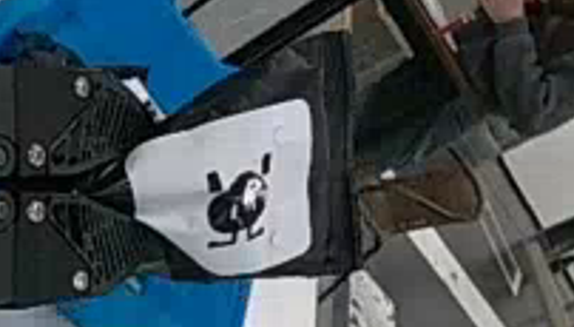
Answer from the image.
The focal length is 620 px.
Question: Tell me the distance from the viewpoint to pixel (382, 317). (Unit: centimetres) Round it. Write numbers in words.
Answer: two hundred eighty-three centimetres

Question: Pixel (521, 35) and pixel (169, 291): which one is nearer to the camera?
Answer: pixel (169, 291)

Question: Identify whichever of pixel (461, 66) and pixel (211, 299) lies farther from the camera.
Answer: pixel (461, 66)

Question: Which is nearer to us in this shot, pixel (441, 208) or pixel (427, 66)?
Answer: pixel (427, 66)

